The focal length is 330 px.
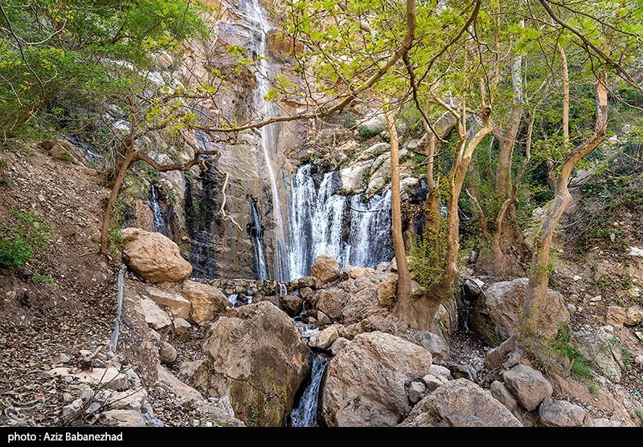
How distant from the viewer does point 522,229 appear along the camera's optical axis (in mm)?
9867

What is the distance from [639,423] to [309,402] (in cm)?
534

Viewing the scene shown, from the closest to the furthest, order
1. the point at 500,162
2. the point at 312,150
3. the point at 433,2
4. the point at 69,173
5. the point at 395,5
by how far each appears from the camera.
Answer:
the point at 433,2
the point at 395,5
the point at 69,173
the point at 500,162
the point at 312,150

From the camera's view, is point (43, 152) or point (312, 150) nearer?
point (43, 152)

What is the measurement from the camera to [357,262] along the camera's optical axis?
485 inches

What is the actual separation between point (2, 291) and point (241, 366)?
3349mm

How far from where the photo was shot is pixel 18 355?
11.6 ft

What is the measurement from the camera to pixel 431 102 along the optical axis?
682 cm

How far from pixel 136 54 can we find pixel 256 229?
8365 mm

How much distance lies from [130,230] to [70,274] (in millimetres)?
2045

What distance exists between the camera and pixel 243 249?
12641 millimetres

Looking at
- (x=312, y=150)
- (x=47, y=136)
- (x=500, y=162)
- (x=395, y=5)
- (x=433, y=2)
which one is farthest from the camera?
(x=312, y=150)

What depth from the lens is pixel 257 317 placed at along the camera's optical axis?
6.16 meters

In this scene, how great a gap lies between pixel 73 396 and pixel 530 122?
11266 millimetres

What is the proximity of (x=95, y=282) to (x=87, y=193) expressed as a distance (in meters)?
2.77

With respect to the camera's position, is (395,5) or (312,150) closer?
(395,5)

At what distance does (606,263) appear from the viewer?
8172mm

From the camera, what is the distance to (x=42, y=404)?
275 cm

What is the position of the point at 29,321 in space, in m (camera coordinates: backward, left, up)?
(-4.19, 3.68, -1.24)

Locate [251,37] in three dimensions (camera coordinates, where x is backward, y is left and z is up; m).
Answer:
(-18.45, 3.91, 10.36)

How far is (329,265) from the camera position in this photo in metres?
10.1

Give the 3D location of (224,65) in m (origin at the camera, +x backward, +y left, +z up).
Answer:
(-17.38, 5.07, 8.29)
